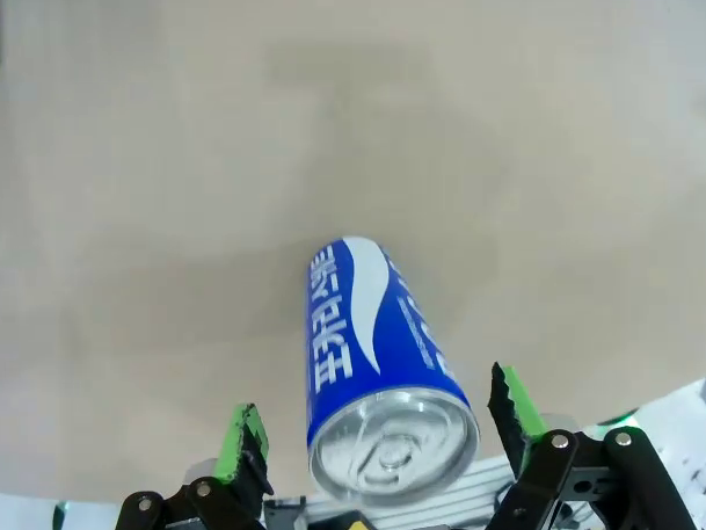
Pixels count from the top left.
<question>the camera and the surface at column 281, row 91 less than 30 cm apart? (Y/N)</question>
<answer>Y.</answer>
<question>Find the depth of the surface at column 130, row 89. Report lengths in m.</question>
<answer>Around 0.179 m.</answer>
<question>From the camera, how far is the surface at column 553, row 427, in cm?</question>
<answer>Around 10.7 cm.</answer>
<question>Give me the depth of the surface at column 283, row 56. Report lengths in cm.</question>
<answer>Around 18.4 cm.</answer>
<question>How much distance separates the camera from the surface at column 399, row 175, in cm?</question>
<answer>Around 21.2 cm.</answer>
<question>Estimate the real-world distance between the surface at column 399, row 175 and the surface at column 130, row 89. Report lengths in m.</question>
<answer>Around 0.147 m.</answer>
